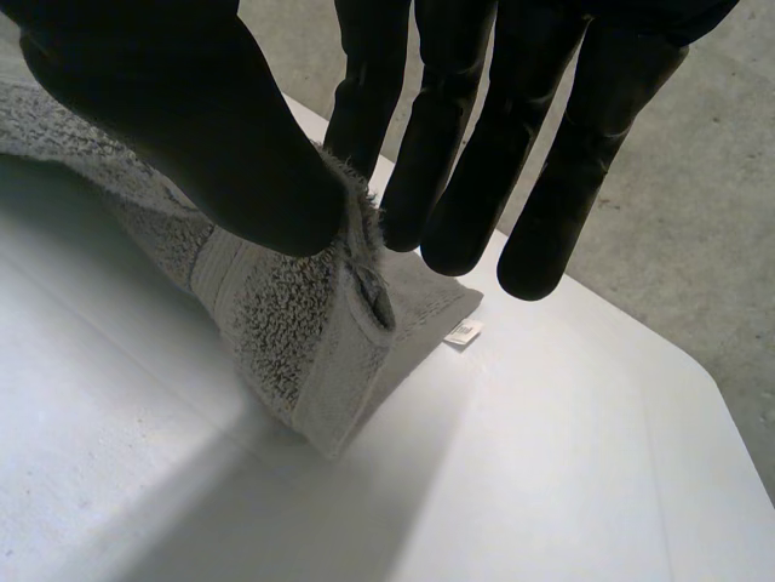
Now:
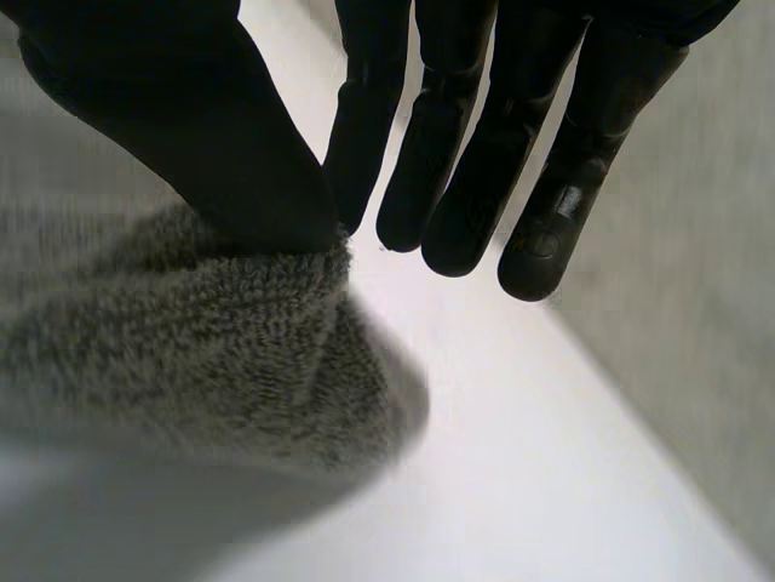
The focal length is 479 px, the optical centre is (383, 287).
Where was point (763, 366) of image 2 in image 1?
[626, 172]
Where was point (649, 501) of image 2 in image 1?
[561, 319]
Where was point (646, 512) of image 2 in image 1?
[558, 328]
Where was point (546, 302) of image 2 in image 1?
hidden
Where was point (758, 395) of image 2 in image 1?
[630, 199]
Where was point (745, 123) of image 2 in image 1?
out of view
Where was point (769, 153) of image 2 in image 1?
out of view
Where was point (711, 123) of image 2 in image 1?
out of view
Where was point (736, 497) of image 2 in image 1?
[640, 293]
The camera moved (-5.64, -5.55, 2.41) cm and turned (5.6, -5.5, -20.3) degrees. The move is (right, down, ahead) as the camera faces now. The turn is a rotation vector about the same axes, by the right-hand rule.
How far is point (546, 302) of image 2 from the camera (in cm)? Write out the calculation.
In image 1: hidden, so can't triangulate
Depth: about 65.5 cm
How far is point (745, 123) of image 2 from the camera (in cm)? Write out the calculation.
In image 1: out of view, so can't triangulate
Depth: about 53.9 cm
